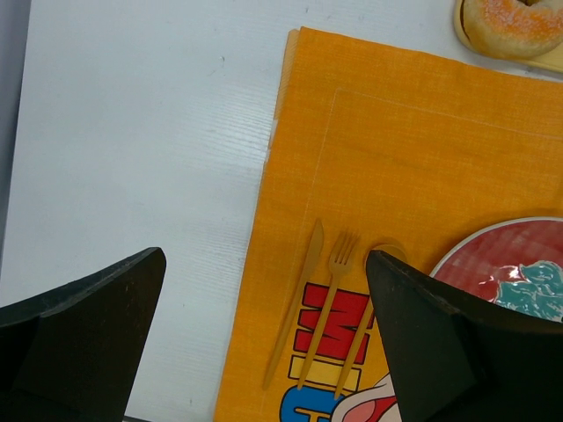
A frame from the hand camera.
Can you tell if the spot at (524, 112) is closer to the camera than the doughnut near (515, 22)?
Nope.
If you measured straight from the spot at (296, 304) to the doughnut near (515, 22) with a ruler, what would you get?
30.8 cm.
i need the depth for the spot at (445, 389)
8.2 cm.
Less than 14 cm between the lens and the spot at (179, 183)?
Nope.
